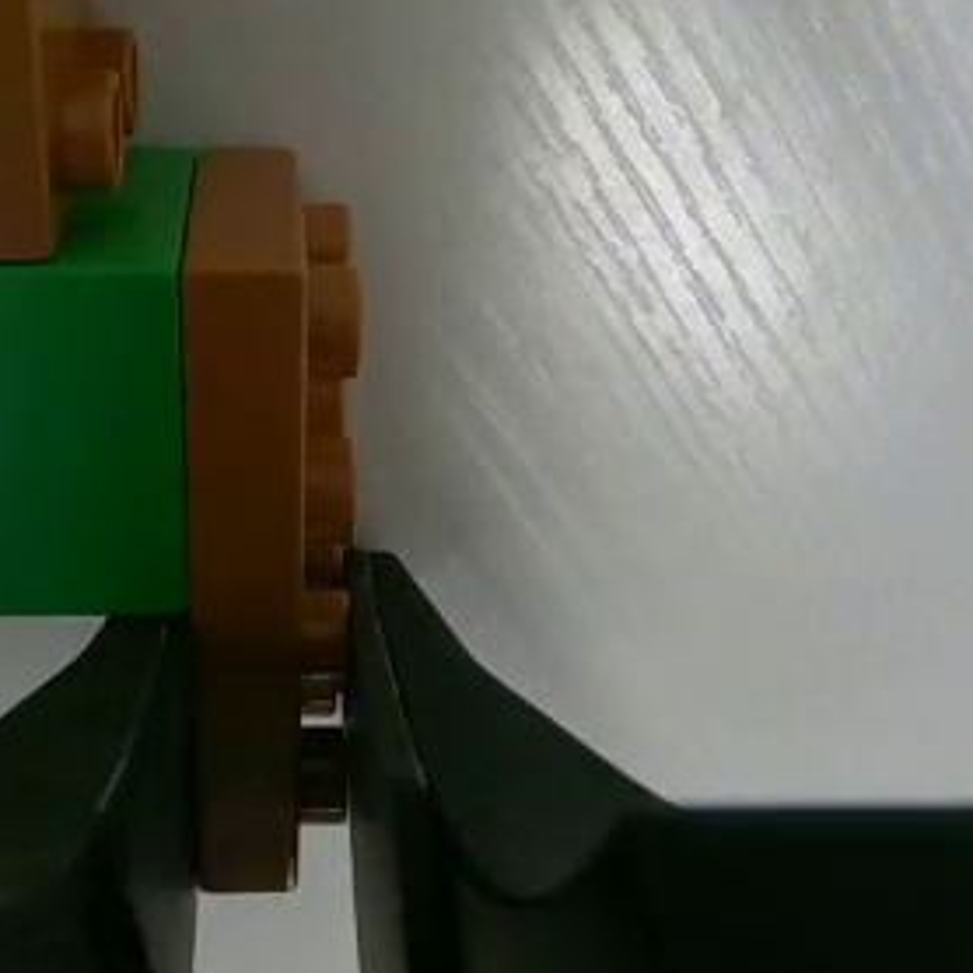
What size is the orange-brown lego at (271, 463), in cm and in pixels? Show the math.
Actual size ≈ 6.9 cm
Edge pixels: (271, 152), (271, 887)
Size in pixels = 887 − 152 = 735 px
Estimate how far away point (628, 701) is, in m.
0.16
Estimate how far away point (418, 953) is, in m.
0.07
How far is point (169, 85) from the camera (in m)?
0.13
